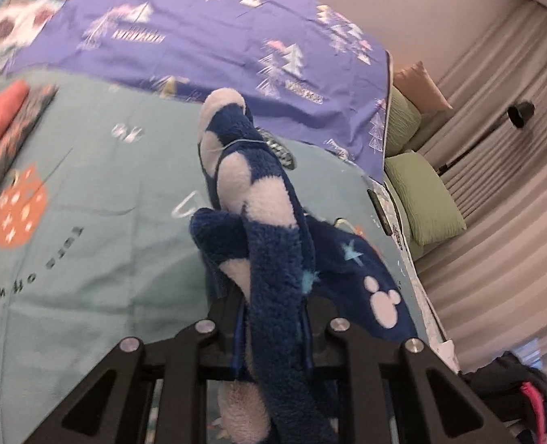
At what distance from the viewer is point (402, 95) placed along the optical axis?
1.11 metres

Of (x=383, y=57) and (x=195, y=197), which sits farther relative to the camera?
(x=383, y=57)

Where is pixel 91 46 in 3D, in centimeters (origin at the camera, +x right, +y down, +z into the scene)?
(-49.7, -47.6, 41.3)

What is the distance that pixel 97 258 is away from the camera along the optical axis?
19.8cm

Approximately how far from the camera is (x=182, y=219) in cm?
28.3

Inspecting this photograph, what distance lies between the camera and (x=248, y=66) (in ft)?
2.17

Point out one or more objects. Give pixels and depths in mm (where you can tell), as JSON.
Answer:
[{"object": "dark bag", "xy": [516, 389]}, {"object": "purple sheet", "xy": [200, 41], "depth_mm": 586}, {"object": "teal bedcover", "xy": [78, 244], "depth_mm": 193}, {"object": "dark blue fleece garment", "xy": [265, 212], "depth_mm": 101}, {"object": "black lamp", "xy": [520, 114]}]

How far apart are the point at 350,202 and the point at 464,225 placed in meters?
0.80

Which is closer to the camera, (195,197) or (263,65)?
(195,197)

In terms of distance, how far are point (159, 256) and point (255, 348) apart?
0.643 ft

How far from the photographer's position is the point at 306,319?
0.09m

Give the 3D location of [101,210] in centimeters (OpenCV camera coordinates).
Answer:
(-18.8, -1.2, 22.7)

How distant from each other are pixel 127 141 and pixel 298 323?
1.085 ft

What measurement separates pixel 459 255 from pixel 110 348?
55.25 inches

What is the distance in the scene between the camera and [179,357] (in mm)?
63

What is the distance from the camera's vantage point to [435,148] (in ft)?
3.98

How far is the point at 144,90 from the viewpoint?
46.0 cm

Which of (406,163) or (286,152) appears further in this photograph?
(406,163)
